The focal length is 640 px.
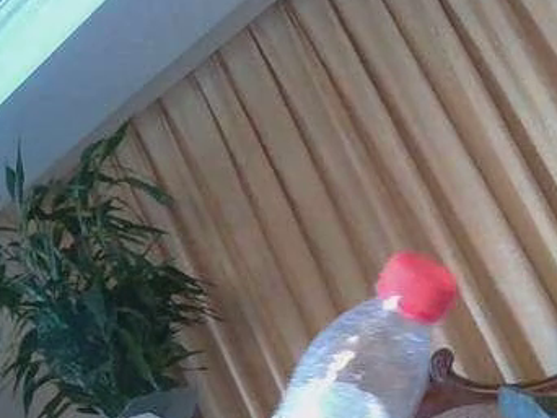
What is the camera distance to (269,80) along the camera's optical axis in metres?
2.63

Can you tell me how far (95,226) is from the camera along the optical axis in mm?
2311

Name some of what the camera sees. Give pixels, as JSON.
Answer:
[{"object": "bottle", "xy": [362, 363]}]

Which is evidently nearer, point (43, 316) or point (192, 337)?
point (43, 316)

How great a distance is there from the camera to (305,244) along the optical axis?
255.8 centimetres

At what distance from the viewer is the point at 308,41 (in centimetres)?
253.8

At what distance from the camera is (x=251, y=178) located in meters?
2.68

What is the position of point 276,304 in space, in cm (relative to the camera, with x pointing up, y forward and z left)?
(-39.8, 262.8, 0.7)

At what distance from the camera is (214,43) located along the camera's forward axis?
2686 millimetres

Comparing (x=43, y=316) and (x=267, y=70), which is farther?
(x=267, y=70)

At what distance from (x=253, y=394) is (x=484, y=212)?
1.24 metres

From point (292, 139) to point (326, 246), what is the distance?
17.79 inches

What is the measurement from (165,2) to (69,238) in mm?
927

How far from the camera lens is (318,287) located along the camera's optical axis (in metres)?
2.53

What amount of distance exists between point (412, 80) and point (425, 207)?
0.46 metres

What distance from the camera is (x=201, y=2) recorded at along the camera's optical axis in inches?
91.26

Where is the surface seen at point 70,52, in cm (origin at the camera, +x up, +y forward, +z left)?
(52.3, 222.1, 69.3)

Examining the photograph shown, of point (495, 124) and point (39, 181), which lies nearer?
point (495, 124)
